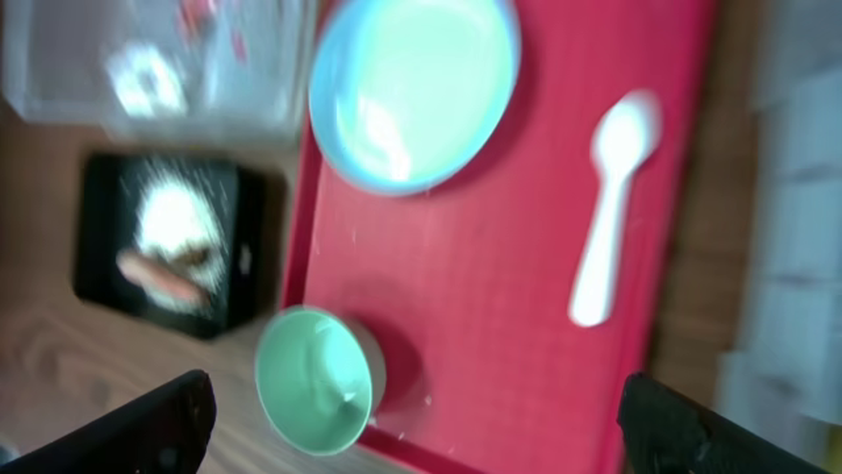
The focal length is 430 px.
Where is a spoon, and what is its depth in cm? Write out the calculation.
Pixel: (608, 210)
Edges: (575, 323), (639, 89)
Apparent size = √((639 - 575)² + (323 - 89)²) = 243 px
Physical size ≈ 16.8 cm
Depth = focal length × physical size / apparent size = 430 × 16.8 / 243 = 29.7 cm
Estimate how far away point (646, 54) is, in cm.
29.0
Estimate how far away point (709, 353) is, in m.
0.28
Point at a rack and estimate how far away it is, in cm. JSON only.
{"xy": [790, 198], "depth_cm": 21.6}
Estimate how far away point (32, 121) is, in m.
0.65
